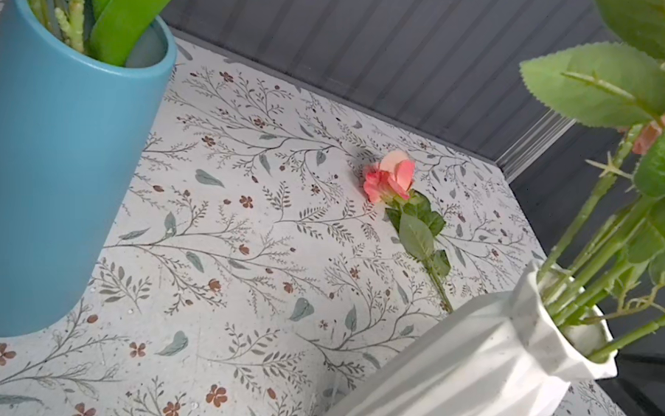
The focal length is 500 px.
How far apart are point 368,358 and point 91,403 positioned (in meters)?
0.254

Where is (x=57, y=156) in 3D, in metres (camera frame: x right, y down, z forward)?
(-0.130, -0.023, 0.245)

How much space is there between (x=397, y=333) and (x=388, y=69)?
433 millimetres

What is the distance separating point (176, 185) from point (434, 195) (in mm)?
424

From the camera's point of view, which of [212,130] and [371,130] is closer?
[212,130]

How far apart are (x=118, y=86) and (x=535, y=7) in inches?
29.10

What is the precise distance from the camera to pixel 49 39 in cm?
21.3

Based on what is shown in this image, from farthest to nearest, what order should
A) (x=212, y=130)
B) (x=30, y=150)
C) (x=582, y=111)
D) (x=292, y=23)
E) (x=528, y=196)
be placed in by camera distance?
1. (x=528, y=196)
2. (x=292, y=23)
3. (x=212, y=130)
4. (x=30, y=150)
5. (x=582, y=111)

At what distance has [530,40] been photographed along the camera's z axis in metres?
0.826

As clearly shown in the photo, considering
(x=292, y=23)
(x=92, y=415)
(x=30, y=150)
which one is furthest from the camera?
(x=292, y=23)

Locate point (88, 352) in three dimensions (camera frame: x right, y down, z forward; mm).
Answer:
(-170, 94, 366)

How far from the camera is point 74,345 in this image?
365mm

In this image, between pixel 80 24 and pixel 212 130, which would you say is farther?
pixel 212 130

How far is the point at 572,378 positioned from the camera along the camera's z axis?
0.899 feet

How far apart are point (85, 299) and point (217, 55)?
1.242ft

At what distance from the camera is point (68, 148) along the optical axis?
0.243 meters

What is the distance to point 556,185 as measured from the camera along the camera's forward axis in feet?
3.179

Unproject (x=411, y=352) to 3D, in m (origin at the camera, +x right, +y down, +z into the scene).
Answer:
(0.055, 0.092, 0.342)

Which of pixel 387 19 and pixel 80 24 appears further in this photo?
pixel 387 19

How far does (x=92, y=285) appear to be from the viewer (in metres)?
0.396

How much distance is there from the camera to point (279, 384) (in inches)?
17.12

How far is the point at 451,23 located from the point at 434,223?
1.036 feet

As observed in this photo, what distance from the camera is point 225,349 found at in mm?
426
